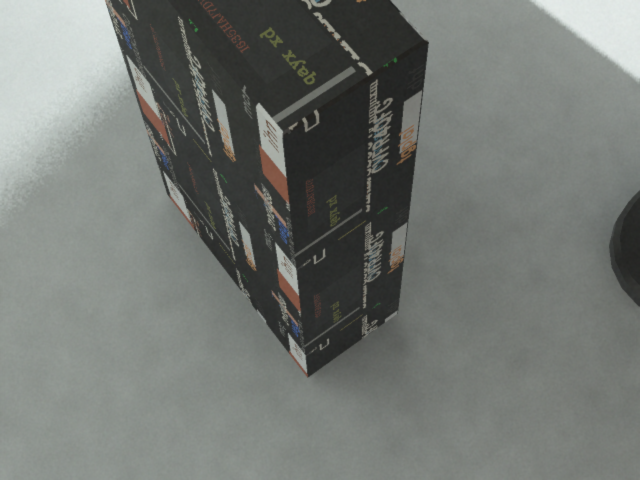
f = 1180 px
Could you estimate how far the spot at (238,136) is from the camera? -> Its depth is about 10.7 inches.
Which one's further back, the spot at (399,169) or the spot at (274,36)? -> The spot at (399,169) is the farther one.
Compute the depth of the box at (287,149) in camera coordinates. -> 9.7 inches.
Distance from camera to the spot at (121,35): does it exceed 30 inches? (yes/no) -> No
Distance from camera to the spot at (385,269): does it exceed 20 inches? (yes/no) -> No
